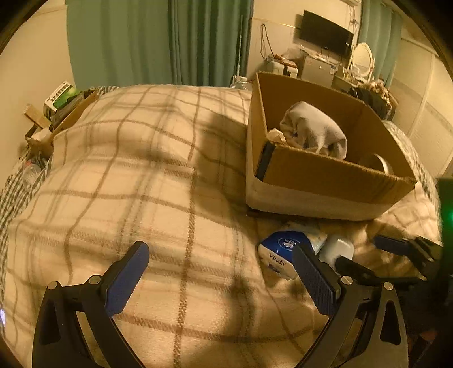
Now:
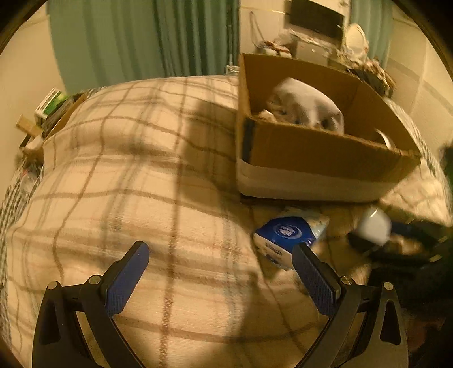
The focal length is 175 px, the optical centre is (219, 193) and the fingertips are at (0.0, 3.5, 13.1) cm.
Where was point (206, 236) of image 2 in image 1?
[218, 244]
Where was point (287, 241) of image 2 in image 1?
[289, 253]
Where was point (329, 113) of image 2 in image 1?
[335, 138]
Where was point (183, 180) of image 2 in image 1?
[197, 190]
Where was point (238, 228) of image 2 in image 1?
[245, 239]
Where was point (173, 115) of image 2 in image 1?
[188, 125]
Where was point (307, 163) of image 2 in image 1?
[313, 184]
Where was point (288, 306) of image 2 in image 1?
[287, 311]
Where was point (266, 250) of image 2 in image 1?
[269, 260]
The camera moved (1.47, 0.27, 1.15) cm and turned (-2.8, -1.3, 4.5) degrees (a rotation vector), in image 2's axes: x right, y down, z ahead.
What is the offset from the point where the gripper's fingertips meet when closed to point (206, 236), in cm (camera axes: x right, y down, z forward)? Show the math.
In image 1: (218, 244)
Lens distortion: small
With the camera's turn undone = (218, 244) rotated by (2.8, 1.3, -4.5) degrees = (226, 235)
Parallax in x = 226 - 206 = 20 px
Pixels from centre = 226 - 219 = 7 px
Depth = (focal length × move right - pixels from centre × move ahead) / parallax = (175 × 1.47 - 7 × 1.15) / 20 = (257.25 - 8.05) / 20 = 249.2 / 20 = 12.5 cm
Right of the camera = (x - centre x) × depth / focal length = (206 - 219) × 12.5 / 175 = -0.9 cm
Down from the camera = (y - centre y) × depth / focal length = (236 - 193) × 12.5 / 175 = 3.1 cm
Offset = (right, down, depth) - fingertips = (-0.9, 3.1, 12.5) - (0.0, 3.5, 13.1) = (-0.9, -0.4, -0.6) cm
Between the fingers? yes
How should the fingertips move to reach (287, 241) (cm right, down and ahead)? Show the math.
In image 1: (289, 253)
Lens distortion: too large to triangulate
Depth by eye ≈ 14.0 cm
Right of the camera ≈ 5.9 cm
Down from the camera ≈ 4.2 cm
Offset = (right, down, depth) - fingertips = (5.9, 4.2, 14.0) - (0.0, 3.5, 13.1) = (5.9, 0.7, 0.9) cm
Between the fingers? no
